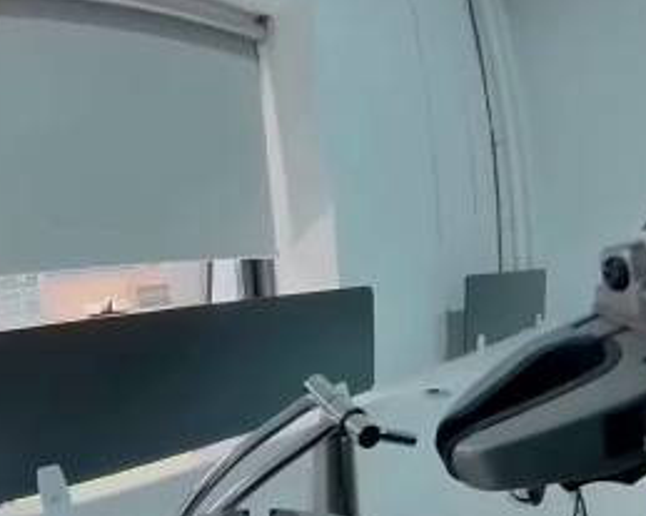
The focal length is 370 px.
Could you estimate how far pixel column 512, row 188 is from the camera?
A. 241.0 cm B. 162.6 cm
B.
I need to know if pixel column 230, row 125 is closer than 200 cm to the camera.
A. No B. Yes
B.
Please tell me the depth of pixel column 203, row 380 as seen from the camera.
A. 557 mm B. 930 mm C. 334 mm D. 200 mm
A.
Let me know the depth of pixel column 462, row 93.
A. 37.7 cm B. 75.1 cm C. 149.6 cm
C.
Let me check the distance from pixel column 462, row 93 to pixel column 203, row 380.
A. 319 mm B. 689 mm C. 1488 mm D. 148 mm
C.
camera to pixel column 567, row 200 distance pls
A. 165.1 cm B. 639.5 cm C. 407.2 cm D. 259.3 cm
A.
